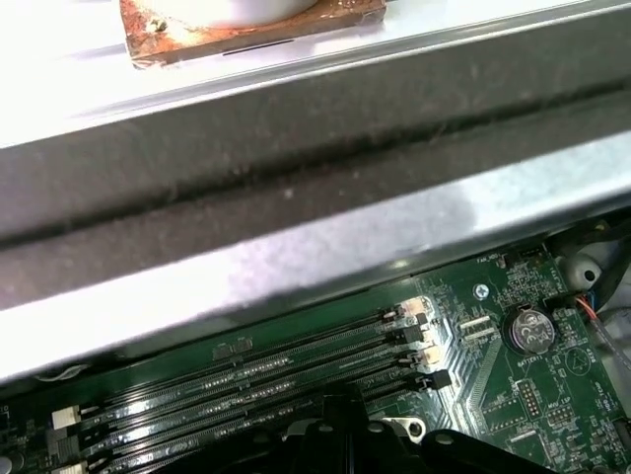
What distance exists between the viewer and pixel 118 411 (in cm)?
16.0

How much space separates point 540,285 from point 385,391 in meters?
0.093

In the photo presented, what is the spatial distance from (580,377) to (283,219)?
0.670ft

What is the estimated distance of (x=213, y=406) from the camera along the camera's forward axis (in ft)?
0.541

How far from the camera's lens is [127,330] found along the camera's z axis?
0.031 m

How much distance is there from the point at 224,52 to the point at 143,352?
0.177m

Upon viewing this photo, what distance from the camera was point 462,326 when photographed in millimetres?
182

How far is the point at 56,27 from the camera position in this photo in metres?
0.234

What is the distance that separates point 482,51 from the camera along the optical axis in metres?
0.037

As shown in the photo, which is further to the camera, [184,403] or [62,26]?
[62,26]

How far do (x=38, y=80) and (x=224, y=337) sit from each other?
188 mm

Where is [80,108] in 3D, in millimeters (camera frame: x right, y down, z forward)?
(-134, -77, 222)

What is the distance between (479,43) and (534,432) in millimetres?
189

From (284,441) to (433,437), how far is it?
0.109 ft

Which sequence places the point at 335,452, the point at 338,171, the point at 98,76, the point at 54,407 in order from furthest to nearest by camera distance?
the point at 98,76 > the point at 54,407 > the point at 335,452 > the point at 338,171

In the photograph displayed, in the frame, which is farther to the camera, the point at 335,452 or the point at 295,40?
the point at 295,40

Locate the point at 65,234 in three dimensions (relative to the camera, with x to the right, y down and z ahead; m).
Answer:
(-0.020, -0.001, 0.032)

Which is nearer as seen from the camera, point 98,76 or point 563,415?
point 563,415

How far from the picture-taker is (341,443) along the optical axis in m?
0.086

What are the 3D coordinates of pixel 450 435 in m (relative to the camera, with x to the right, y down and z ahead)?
(0.030, 0.043, 0.087)

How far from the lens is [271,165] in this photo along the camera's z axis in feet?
0.109

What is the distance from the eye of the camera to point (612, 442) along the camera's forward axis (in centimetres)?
17.3

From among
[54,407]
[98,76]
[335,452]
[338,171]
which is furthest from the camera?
[98,76]
